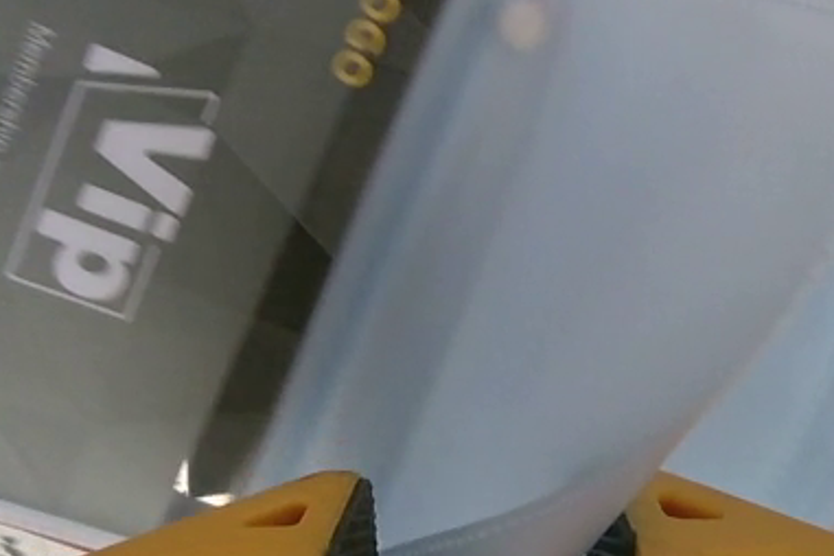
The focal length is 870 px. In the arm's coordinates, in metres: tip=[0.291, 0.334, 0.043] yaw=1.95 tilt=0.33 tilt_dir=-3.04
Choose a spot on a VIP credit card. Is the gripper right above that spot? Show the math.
VIP credit card: pixel (156, 60)
Where the gripper would land: (482, 512)
Offset right in the image ~ -0.036 m
Offset up in the image ~ 0.049 m
Image right, in the arm's axes = (cos(yaw), sin(yaw)) = (cos(1.95), sin(1.95)) = (-0.370, 0.929)
Image up, in the arm's axes = (-sin(yaw), cos(yaw)) = (-0.929, -0.370)
Move = offset right * image right + offset up * image up = -0.036 * (-0.370, 0.929) + 0.049 * (-0.929, -0.370) = (-0.032, -0.052) m
Goal = tip + move = (0.291, 0.334) + (-0.032, -0.052) = (0.259, 0.282) m
Distance to move = sqrt((-0.032)**2 + (-0.052)**2) = 0.061 m
Lined up (within 0.02 m)? 0.061 >= 0.02, so no
